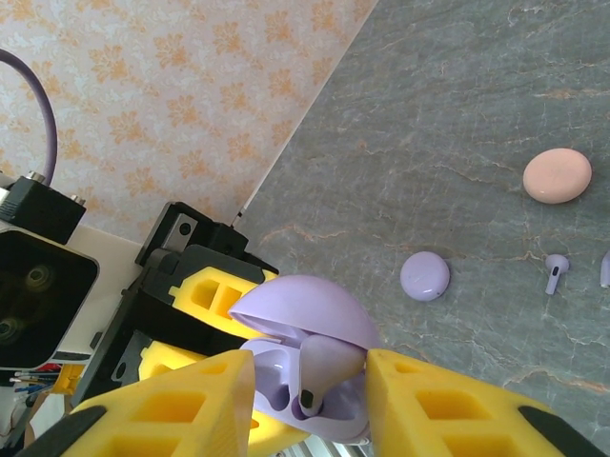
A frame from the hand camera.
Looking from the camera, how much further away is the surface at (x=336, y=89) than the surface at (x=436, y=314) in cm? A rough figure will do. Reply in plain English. 26 centimeters.
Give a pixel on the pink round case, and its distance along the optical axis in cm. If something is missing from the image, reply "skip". (x=558, y=176), 31 centimeters
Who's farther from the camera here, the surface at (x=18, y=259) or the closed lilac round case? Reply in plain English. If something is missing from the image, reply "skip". The closed lilac round case lies farther out.
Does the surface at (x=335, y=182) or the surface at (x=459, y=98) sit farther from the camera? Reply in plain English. The surface at (x=335, y=182) is deeper.
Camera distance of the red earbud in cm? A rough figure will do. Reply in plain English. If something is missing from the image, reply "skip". skip
